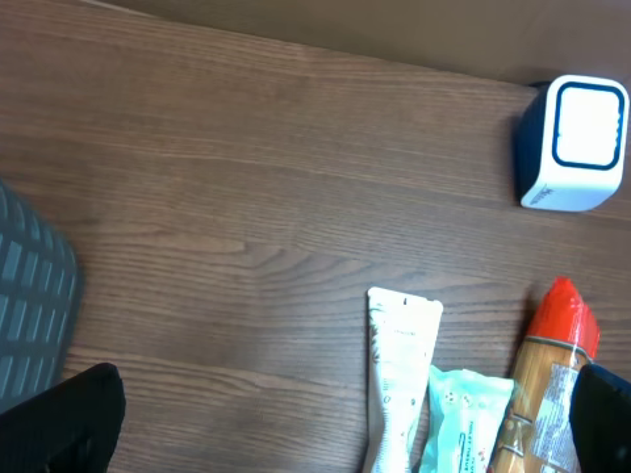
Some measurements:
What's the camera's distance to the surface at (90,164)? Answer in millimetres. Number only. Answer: 459
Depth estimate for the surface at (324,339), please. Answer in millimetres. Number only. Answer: 416
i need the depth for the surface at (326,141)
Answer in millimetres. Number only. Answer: 481
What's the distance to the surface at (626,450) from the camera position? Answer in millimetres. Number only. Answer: 72
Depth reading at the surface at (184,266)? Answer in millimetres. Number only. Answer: 431
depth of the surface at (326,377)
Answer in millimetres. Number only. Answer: 405
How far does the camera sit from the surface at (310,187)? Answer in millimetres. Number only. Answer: 463
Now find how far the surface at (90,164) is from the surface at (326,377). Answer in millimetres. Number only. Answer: 328
